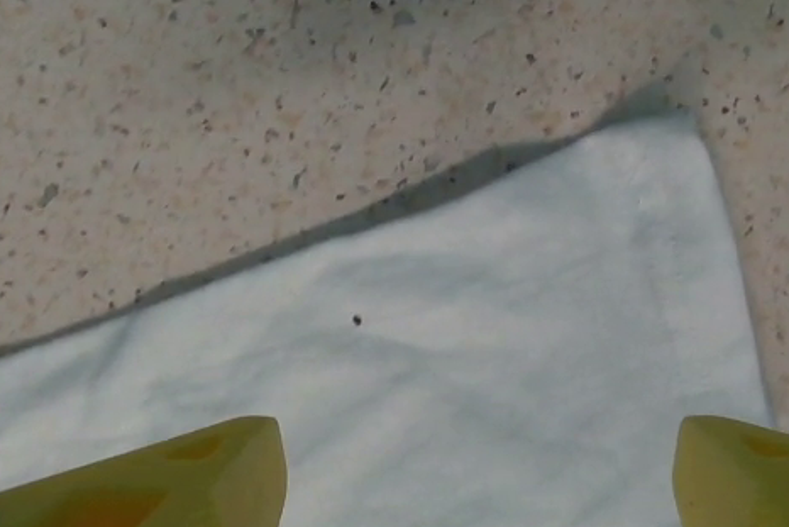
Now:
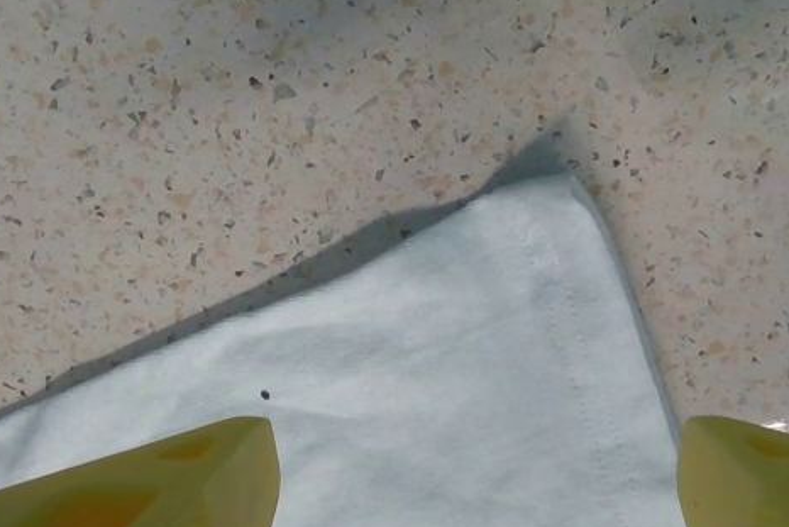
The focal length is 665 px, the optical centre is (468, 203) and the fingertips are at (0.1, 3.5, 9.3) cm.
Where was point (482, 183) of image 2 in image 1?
[591, 122]
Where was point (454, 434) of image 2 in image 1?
[543, 372]
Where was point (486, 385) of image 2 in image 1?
[579, 324]
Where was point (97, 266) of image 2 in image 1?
[199, 181]
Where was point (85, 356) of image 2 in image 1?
[177, 272]
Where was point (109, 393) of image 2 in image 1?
[200, 310]
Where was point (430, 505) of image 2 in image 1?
[512, 444]
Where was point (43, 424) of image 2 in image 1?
[132, 335]
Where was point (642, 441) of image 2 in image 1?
[731, 388]
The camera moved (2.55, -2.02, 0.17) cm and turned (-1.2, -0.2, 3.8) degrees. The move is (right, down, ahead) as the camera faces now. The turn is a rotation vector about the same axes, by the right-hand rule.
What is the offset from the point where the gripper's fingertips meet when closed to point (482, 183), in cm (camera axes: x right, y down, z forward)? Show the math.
In image 1: (591, 122)
Lens distortion: small
With the camera's turn undone = (591, 122) rotated by (1.2, 0.2, -3.8) degrees = (588, 100)
Parallax in x = 588 - 482 = 106 px
Pixels from centre = 588 - 468 = 120 px
Depth = (focal length * move right - pixels from centre * move ahead) / parallax = (665 * 2.55 - 120 * 0.17) / 106 = (1695.75 - 20.4) / 106 = 1675.35 / 106 = 15.8 cm
Right of the camera = (x - centre x) * depth / focal length = (482 - 468) * 15.8 / 665 = 0.3 cm
Down from the camera = (y - centre y) * depth / focal length = (183 - 203) * 15.8 / 665 = -0.5 cm
Offset = (right, down, depth) - fingertips = (0.3, -0.5, 15.8) - (0.1, 3.5, 9.3) = (0.2, -4.0, 6.5) cm
If I closed now, would that point be between the fingertips? no
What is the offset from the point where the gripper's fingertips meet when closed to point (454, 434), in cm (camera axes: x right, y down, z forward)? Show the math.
In image 1: (543, 372)
Lens distortion: small
With the camera's turn undone = (543, 372) rotated by (1.2, 0.2, -3.8) degrees = (555, 352)
Parallax in x = 555 - 454 = 101 px
Pixels from centre = 555 - 468 = 87 px
Depth = (focal length * move right - pixels from centre * move ahead) / parallax = (665 * 2.55 - 87 * 0.17) / 101 = (1695.75 - 14.79) / 101 = 1680.96 / 101 = 16.6 cm
Right of the camera = (x - centre x) * depth / focal length = (454 - 468) * 16.6 / 665 = -0.3 cm
Down from the camera = (y - centre y) * depth / focal length = (434 - 203) * 16.6 / 665 = 5.8 cm
Offset = (right, down, depth) - fingertips = (-0.3, 5.8, 16.6) - (0.1, 3.5, 9.3) = (-0.4, 2.3, 7.3) cm
If I closed now, would that point be between the fingertips? no
